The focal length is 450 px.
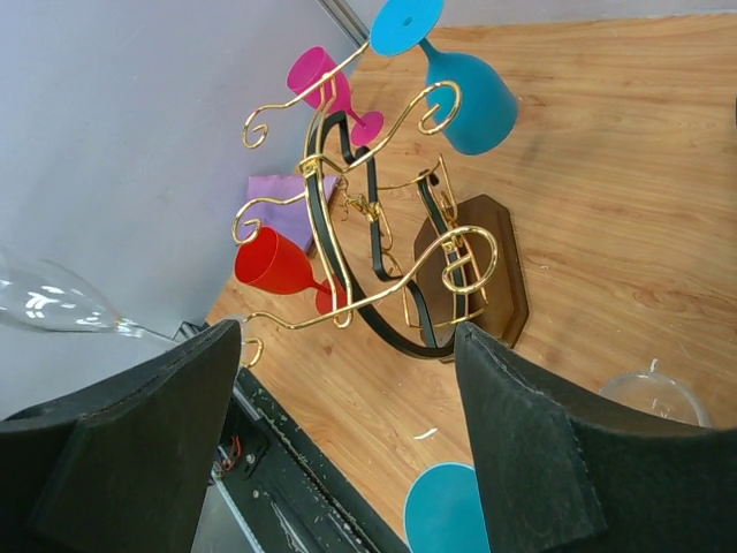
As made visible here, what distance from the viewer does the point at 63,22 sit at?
0.67 metres

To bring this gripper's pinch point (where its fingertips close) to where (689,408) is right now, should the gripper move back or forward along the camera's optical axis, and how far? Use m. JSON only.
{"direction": "forward", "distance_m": 0.244}

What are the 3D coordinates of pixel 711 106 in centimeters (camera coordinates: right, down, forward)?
(37.3, -18.0, 47.8)

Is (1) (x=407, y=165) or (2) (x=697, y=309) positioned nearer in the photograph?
(2) (x=697, y=309)

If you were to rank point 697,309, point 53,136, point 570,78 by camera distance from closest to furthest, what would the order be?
point 697,309 < point 570,78 < point 53,136

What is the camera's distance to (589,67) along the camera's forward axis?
1.937 ft

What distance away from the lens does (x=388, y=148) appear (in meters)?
0.78

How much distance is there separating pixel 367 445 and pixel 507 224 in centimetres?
33.4

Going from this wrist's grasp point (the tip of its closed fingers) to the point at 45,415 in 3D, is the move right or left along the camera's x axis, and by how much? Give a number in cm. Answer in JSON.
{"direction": "left", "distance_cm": 4.6}

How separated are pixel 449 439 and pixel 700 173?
39.1cm

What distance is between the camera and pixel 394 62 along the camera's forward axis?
2.829 feet

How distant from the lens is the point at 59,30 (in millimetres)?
668

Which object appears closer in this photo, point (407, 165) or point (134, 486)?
point (134, 486)

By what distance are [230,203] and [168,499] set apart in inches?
35.31

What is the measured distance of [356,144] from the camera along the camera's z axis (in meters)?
0.83

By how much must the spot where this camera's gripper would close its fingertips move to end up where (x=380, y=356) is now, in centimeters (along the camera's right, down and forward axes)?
(2.8, 9.5, 46.9)

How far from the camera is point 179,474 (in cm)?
10.1

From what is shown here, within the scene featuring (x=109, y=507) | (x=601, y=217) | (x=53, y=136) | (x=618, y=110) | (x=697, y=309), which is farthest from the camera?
(x=53, y=136)

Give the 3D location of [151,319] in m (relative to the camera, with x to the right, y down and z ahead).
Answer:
(-0.441, 0.095, 0.919)

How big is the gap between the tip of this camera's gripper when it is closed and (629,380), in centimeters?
39.2

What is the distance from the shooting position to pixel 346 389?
2.075 ft

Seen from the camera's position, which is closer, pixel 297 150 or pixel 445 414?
pixel 445 414

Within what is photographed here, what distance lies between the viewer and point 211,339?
0.12 meters

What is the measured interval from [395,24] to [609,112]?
0.32 metres

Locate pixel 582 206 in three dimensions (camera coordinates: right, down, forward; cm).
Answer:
(25.5, -7.8, 52.4)

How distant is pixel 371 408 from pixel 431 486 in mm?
248

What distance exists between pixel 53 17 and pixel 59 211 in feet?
0.97
